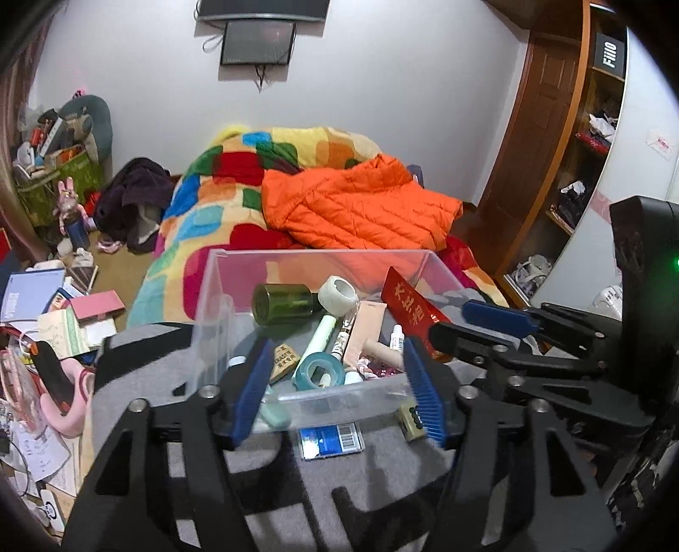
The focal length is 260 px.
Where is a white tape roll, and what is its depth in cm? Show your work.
Location: (338, 297)
Edge pixels: (324, 283), (351, 310)
Apparent size = sqrt((351 - 324)^2 + (310 - 283)^2) = 38 px
True size: about 4.0 cm
Distance = focal length * true size / apparent size = 260 * 4.0 / 38 = 27.4 cm
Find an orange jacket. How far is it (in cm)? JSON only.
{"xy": [366, 206], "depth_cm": 57.4}
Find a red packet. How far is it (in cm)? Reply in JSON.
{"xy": [411, 311], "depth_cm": 27.8}
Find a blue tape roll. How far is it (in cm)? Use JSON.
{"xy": [324, 361], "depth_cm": 21.6}
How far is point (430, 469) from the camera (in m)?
0.17
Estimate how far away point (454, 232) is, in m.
2.05
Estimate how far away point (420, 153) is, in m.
1.84
